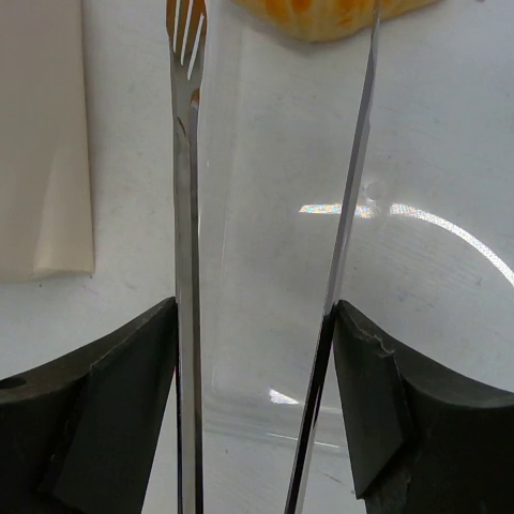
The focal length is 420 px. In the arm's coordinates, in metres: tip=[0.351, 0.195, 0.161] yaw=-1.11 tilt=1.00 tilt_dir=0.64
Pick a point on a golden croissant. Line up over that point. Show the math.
Golden croissant: pixel (312, 20)
Where the gripper would land: (319, 306)
Offset right in the picture ≈ 0.003 m
Offset up in the picture ≈ 0.175 m
Picture right, in the arm's axes = (cos(yaw), sin(yaw)) = (cos(-1.11), sin(-1.11)) = (0.445, -0.896)
Picture up, in the arm's axes = (-sin(yaw), cos(yaw)) = (0.896, 0.445)
Move = offset right · picture right + offset up · picture up = 0.003 · (0.445, -0.896) + 0.175 · (0.896, 0.445) = (0.158, 0.075) m
Target = tip + move = (0.351, 0.195) + (0.158, 0.075) = (0.509, 0.270) m
Length of the move = √(0.158² + 0.075²) = 0.175 m
Lined up already (within 0.02 m)? 0.175 ≥ 0.02, so no
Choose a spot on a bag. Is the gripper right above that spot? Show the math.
Bag: pixel (10, 171)
Where the gripper would land: (319, 306)
Offset right in the picture ≈ -0.181 m
Offset up in the picture ≈ 0.082 m
Picture right, in the arm's axes = (cos(yaw), sin(yaw)) = (cos(-1.11), sin(-1.11)) = (0.445, -0.896)
Picture up, in the arm's axes = (-sin(yaw), cos(yaw)) = (0.896, 0.445)
Move = offset right · picture right + offset up · picture up = -0.181 · (0.445, -0.896) + 0.082 · (0.896, 0.445) = (-0.007, 0.199) m
Target = tip + move = (0.351, 0.195) + (-0.007, 0.199) = (0.344, 0.394) m
Length of the move = √((-0.007)² + 0.199²) = 0.199 m
Lined up (within 0.02 m)? 0.199 ≥ 0.02, so no
